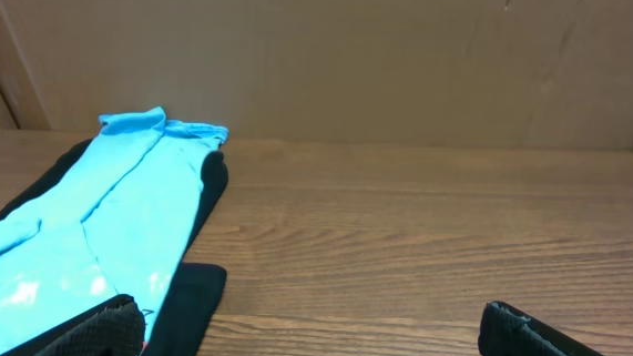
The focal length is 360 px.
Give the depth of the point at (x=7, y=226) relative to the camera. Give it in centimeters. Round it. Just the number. 35
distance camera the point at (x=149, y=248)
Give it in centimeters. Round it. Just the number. 34
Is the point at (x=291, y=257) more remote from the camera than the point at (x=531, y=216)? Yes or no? No.
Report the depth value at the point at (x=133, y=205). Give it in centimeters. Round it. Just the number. 41
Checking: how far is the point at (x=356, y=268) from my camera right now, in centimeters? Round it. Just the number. 35
